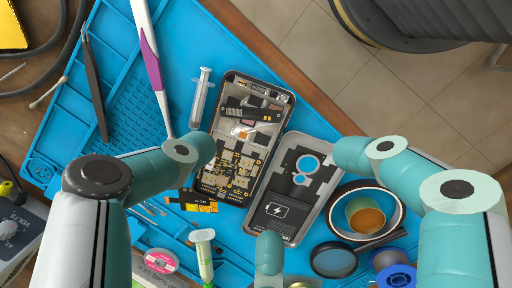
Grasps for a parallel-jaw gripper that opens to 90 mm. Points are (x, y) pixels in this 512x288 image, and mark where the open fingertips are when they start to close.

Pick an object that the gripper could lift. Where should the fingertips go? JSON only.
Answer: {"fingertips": [[337, 220], [390, 204]]}

